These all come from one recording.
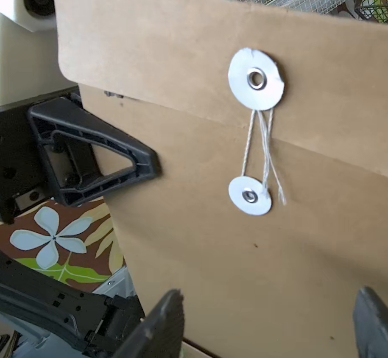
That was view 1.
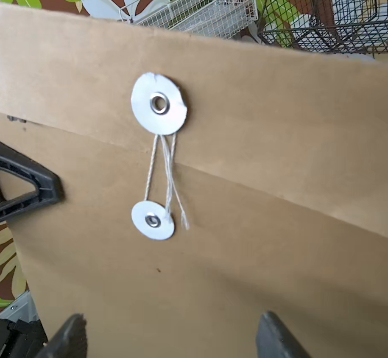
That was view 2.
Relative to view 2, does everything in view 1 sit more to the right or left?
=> right
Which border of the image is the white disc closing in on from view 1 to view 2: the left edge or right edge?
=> left edge
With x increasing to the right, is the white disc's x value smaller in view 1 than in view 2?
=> no
